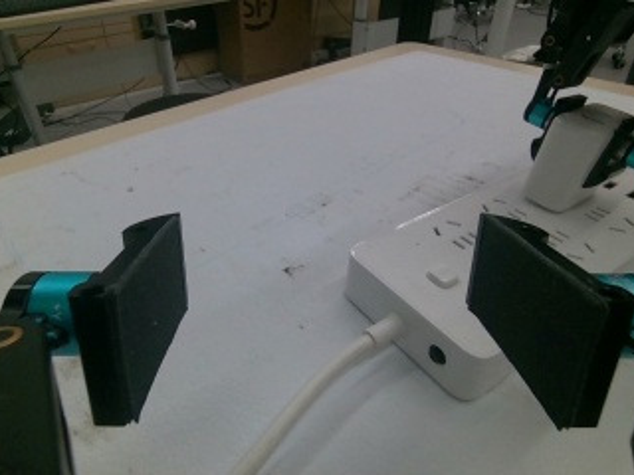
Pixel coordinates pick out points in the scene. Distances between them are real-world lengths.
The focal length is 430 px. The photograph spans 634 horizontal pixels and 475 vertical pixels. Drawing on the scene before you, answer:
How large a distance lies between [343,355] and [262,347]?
0.046 m

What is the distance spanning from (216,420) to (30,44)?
213.7 centimetres

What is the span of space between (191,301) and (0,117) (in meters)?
2.571

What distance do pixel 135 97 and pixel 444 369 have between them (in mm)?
2554

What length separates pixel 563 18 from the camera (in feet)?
0.807

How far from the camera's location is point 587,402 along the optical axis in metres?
0.073

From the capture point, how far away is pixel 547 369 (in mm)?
81

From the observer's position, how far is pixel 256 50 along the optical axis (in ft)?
8.360

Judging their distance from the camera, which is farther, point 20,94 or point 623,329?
point 20,94

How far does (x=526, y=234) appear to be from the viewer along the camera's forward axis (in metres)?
0.094

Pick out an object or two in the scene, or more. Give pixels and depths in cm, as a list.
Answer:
- charger (571, 153): 24.5 cm
- strip (444, 287): 20.6 cm

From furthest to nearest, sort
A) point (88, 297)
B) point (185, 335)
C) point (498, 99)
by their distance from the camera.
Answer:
1. point (498, 99)
2. point (185, 335)
3. point (88, 297)

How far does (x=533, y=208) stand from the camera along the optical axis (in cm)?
26.4

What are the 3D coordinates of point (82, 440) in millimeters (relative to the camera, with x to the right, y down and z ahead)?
(-97, 84, 171)

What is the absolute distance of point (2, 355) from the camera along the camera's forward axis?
0.057m

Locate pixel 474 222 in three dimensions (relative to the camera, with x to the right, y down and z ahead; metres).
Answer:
(0.089, -0.008, 0.250)

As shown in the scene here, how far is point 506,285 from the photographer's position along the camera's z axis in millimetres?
96

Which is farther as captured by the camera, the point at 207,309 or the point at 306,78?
the point at 306,78
